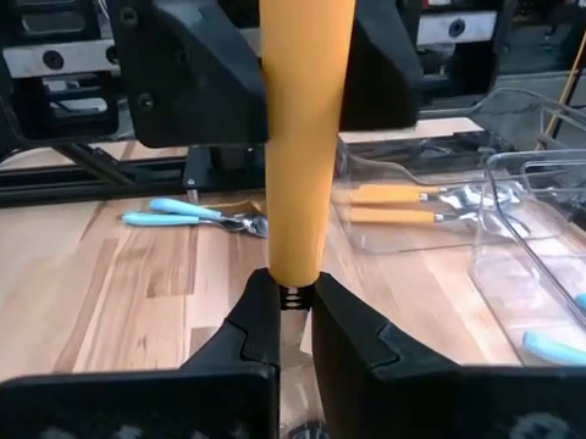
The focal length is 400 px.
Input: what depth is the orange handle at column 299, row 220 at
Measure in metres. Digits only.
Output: 0.09
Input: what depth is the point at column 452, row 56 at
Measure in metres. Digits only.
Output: 0.16
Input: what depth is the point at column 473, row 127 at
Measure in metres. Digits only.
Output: 0.63
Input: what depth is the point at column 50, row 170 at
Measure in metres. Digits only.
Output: 0.51
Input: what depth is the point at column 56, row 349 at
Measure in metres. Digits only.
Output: 0.30
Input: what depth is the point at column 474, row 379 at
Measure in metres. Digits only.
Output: 0.04
